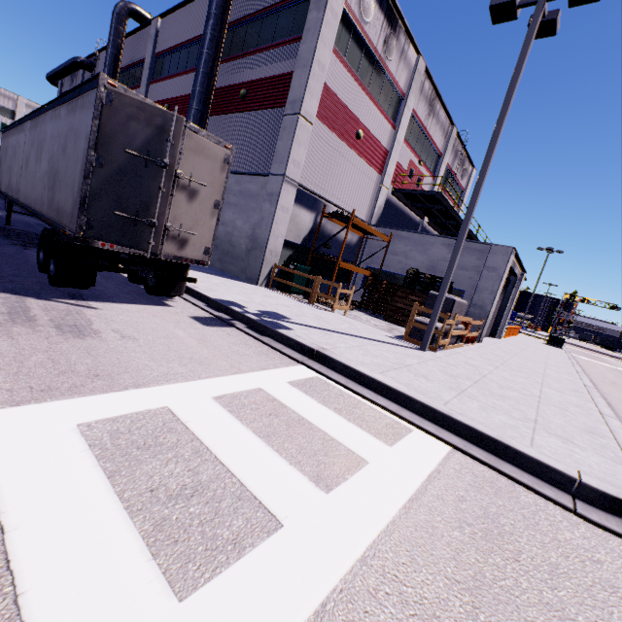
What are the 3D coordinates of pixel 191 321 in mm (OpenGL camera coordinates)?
(-2639, -226, -6895)

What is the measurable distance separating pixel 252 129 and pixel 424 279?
11.1 m

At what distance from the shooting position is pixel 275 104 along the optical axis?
14141 millimetres

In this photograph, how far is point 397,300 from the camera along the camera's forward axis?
51.8 ft

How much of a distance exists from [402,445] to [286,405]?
1607 mm

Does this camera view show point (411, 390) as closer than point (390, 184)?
Yes

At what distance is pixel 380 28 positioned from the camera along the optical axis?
1531 cm

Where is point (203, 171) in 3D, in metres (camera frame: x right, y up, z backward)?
(-2.37, 3.07, -6.86)

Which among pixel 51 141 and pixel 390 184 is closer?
pixel 51 141

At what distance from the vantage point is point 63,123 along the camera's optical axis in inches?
263

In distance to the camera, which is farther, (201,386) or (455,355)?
(455,355)

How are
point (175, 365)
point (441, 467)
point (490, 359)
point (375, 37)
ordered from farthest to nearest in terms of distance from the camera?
point (375, 37) → point (490, 359) → point (175, 365) → point (441, 467)

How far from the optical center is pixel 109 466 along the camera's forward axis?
2.44m

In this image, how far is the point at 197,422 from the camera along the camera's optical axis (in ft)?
10.9

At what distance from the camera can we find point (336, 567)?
2.14 meters

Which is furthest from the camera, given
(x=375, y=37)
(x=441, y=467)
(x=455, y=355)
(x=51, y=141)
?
(x=375, y=37)

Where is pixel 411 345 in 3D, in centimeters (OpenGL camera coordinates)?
(319, -110, -988)

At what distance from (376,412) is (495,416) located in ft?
7.25

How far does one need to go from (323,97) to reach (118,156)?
11.5 m

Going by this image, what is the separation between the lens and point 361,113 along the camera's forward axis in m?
16.1

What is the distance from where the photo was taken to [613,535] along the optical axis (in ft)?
11.0

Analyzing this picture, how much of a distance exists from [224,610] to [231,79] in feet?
66.7

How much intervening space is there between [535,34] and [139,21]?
90.0ft
